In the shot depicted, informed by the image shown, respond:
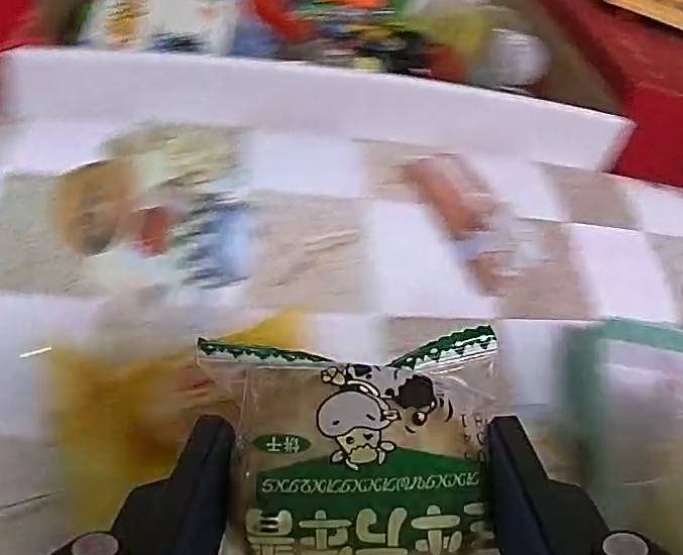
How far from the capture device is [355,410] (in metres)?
0.113

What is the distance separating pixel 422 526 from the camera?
0.101 metres

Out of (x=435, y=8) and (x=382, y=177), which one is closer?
(x=382, y=177)

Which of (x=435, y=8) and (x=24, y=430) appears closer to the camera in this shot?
(x=24, y=430)

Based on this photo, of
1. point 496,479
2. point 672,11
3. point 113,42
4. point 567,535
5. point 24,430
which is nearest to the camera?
point 567,535

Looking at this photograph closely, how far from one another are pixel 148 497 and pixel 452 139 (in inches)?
12.96

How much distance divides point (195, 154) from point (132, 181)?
0.036 m

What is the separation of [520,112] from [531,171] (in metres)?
0.041

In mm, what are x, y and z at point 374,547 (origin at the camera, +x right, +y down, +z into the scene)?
(6, 46, 99)

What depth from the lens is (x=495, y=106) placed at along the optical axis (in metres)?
0.372

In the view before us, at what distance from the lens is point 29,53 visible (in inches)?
12.18

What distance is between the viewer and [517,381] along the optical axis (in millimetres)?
272

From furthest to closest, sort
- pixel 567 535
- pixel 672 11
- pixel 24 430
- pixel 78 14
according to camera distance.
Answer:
pixel 672 11 → pixel 78 14 → pixel 24 430 → pixel 567 535

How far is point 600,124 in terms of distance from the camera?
0.391 metres

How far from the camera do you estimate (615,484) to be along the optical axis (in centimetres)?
21.8

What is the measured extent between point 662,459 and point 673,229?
0.205 metres

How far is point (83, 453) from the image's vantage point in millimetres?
181

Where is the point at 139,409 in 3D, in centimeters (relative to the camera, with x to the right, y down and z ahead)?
(-6.1, 4.0, 17.8)

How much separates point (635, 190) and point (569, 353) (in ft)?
0.535

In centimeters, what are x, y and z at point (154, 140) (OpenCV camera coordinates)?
(-9.7, -7.0, 30.6)

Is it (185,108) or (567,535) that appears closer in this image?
(567,535)

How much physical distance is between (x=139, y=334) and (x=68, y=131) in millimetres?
127

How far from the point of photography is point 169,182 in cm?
29.2
